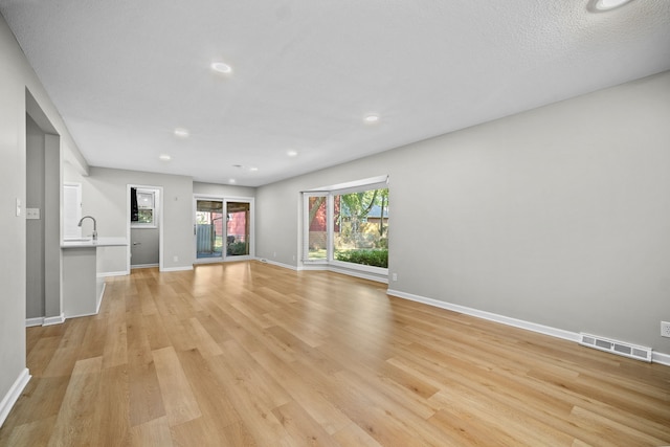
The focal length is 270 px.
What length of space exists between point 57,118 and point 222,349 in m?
3.12

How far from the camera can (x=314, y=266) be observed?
22.8 ft

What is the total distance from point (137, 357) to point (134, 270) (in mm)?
5385

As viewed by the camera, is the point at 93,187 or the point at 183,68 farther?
the point at 93,187

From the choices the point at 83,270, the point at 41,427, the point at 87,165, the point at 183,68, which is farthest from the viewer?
the point at 87,165

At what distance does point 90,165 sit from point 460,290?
24.8ft

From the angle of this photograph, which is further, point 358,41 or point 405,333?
point 405,333

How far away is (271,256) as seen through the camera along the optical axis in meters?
7.92

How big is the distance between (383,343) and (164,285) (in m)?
4.40

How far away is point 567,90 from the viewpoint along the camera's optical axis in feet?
8.33

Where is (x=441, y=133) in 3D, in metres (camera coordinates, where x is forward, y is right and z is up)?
(3.74, 1.46, 1.24)

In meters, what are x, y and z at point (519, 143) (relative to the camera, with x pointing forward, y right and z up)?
(3.04, 2.06, 0.89)

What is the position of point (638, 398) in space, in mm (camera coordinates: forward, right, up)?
(1820, 2027, -1169)

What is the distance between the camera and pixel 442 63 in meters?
2.12

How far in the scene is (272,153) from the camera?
15.7ft

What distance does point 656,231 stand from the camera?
228 cm

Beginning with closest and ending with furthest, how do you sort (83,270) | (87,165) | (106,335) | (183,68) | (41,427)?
(41,427) → (183,68) → (106,335) → (83,270) → (87,165)

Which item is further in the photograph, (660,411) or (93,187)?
(93,187)

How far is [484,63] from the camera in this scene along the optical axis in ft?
6.95

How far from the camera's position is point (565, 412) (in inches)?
66.0

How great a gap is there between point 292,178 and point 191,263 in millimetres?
3400

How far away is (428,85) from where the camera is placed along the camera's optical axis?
2.45 m

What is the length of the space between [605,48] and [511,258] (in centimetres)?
201
